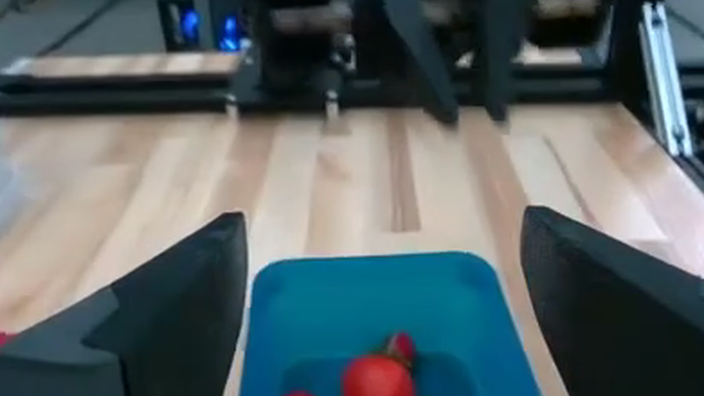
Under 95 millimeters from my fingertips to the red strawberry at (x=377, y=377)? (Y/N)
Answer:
N
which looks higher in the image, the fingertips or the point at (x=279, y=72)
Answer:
the point at (x=279, y=72)
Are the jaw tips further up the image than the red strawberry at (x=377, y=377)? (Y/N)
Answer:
Y
